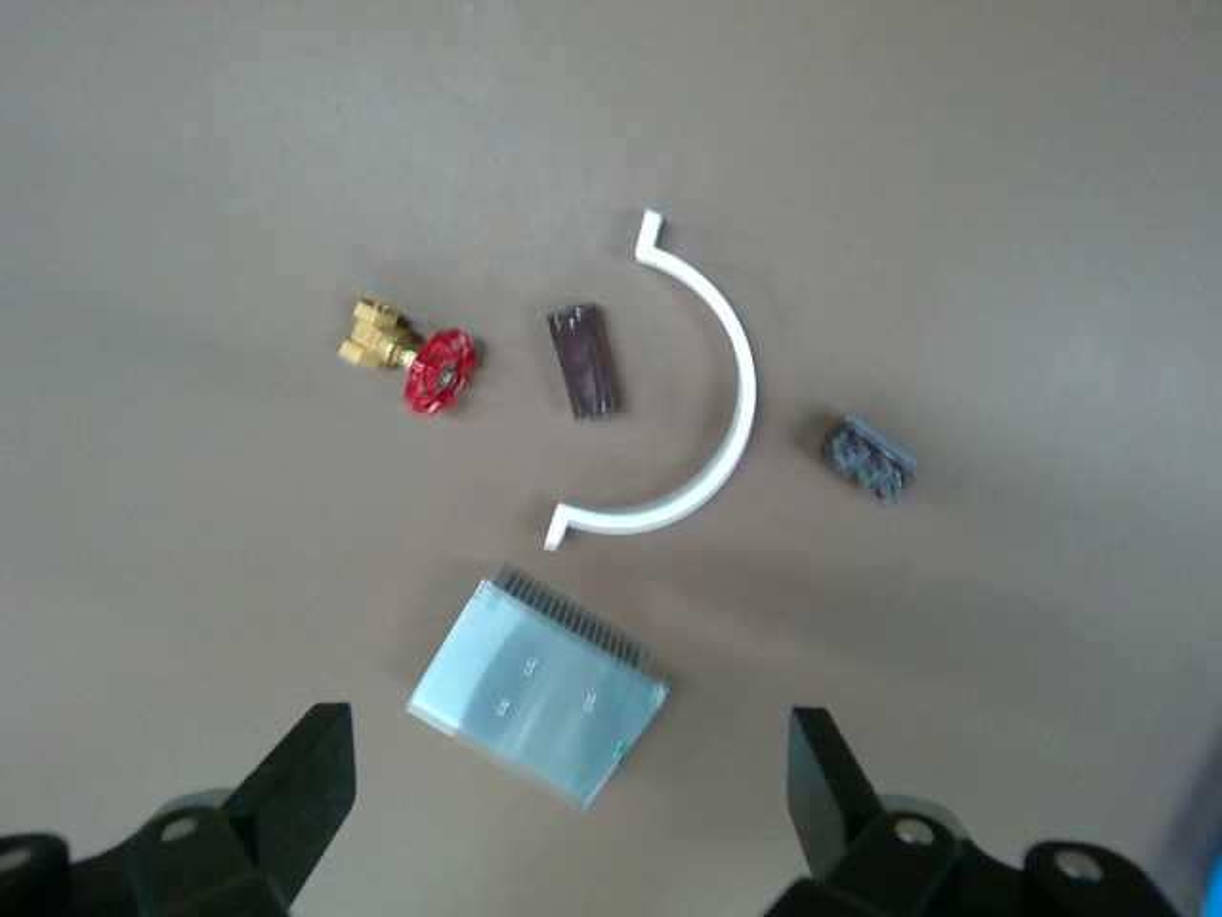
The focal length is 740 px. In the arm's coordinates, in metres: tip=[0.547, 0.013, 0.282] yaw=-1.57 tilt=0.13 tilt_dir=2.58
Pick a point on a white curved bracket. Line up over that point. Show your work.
White curved bracket: at (646, 516)
Going straight down, the gripper lands at: (632, 475)
Error right in the image ≈ 0.009 m
Error up in the image ≈ -0.021 m
Image right, in the arm's axes = (cos(yaw), sin(yaw)) = (cos(-1.57), sin(-1.57)) = (0.001, -1.000)
Image up, in the arm's axes = (-sin(yaw), cos(yaw)) = (1.000, 0.001)
Move = error right · image right + error up · image up = 0.009 · (0.001, -1.000) + (-0.021) · (1.000, 0.001) = (-0.021, -0.009) m
Goal = tip + move = (0.547, 0.013) + (-0.021, -0.009) = (0.526, 0.004) m
Distance to move = √((-0.021)² + (-0.009)²) = 0.023 m
Already lined up (within 0.02 m)? 0.023 ≥ 0.02, so no
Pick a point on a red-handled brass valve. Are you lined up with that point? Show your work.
Red-handled brass valve: at (440, 363)
Going straight down, the gripper lands at: (632, 475)
Error right in the image ≈ -0.102 m
Error up in the image ≈ 0.071 m
Image right, in the arm's axes = (cos(yaw), sin(yaw)) = (cos(-1.57), sin(-1.57)) = (0.001, -1.000)
Image up, in the arm's axes = (-sin(yaw), cos(yaw)) = (1.000, 0.001)
Move = error right · image right + error up · image up = -0.102 · (0.001, -1.000) + 0.071 · (1.000, 0.001) = (0.071, 0.102) m
Goal = tip + move = (0.547, 0.013) + (0.071, 0.102) = (0.618, 0.115) m
Distance to move = √(0.071² + 0.102²) = 0.124 m
Lined up (within 0.02 m)? 0.124 ≥ 0.02, so no
